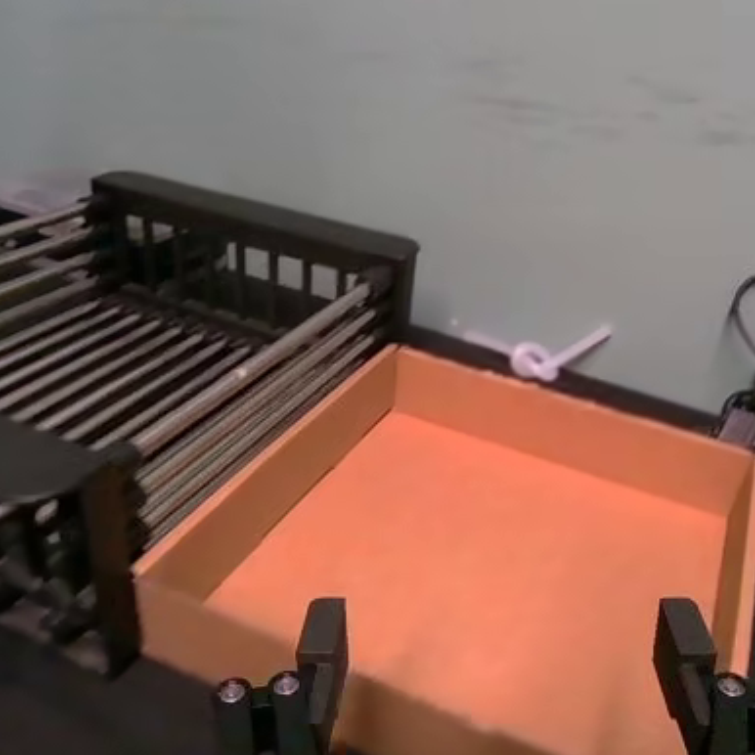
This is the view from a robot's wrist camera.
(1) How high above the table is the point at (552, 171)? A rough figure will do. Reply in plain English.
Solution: It's 12 centimeters up.
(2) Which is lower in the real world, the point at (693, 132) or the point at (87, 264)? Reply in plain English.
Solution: It's the point at (87, 264).
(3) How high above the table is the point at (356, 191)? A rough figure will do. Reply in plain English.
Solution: Its height is 8 centimeters.
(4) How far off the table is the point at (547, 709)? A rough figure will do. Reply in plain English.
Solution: It's 0 centimeters up.
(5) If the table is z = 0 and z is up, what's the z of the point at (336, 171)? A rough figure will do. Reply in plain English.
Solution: It's 9 centimeters up.
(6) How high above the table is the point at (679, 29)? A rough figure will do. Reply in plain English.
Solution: It's 21 centimeters up.
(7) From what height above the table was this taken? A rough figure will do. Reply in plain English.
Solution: The camera is at 23 centimeters.
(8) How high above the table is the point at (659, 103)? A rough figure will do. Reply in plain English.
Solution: It's 17 centimeters up.
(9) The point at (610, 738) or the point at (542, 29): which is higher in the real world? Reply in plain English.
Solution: It's the point at (542, 29).
